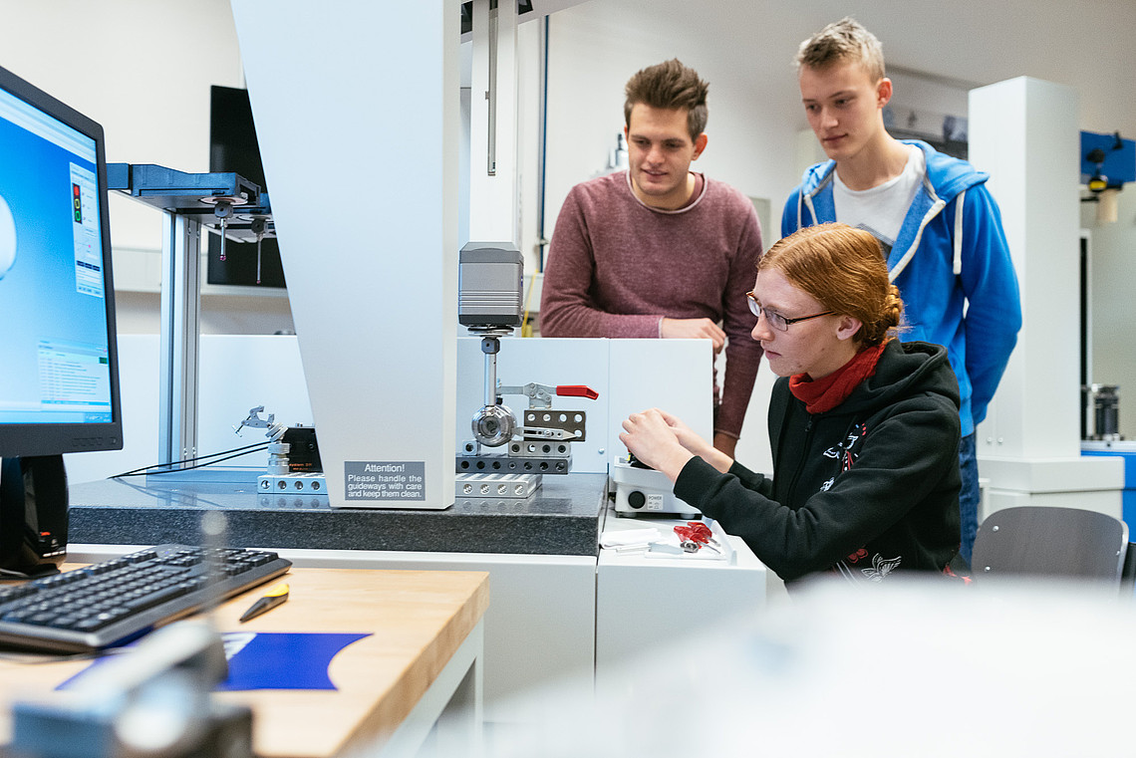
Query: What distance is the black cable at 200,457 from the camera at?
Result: 1.77 meters
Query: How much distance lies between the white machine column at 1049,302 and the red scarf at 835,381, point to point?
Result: 1.82 meters
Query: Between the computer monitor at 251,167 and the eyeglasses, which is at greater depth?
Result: the computer monitor
